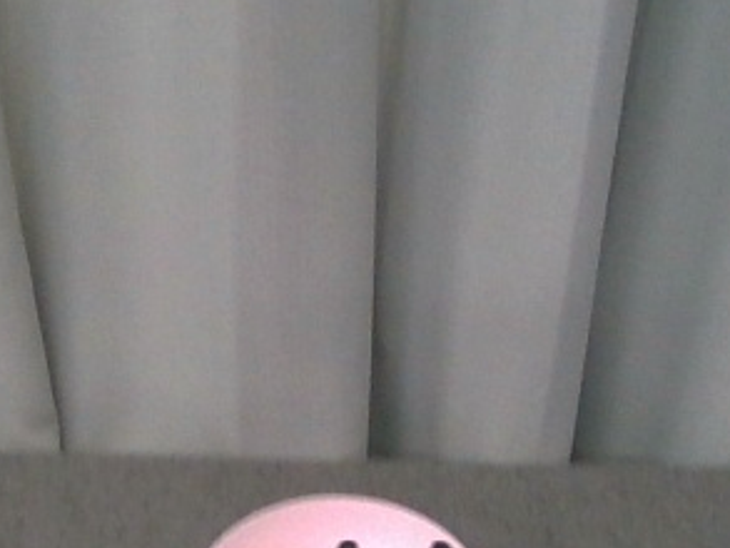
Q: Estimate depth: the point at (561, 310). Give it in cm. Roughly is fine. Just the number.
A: 51
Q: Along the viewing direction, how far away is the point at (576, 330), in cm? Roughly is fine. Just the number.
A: 52
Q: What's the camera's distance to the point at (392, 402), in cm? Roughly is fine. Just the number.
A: 57
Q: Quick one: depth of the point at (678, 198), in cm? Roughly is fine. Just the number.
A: 52
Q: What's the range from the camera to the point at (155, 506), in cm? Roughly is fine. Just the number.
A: 51
